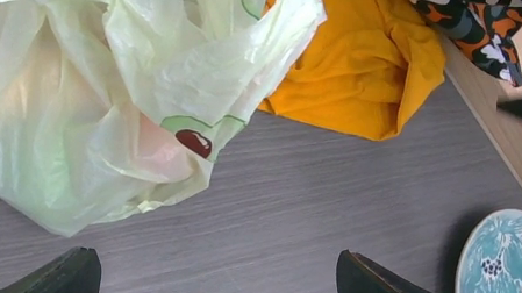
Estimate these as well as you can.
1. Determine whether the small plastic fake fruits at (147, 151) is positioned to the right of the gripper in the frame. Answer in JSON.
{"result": false}
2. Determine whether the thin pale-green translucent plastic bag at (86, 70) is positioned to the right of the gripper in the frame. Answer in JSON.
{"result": false}
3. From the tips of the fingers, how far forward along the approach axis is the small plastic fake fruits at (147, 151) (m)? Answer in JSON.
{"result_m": 0.145}
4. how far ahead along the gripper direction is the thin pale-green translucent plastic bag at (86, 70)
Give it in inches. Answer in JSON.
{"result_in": 5.7}
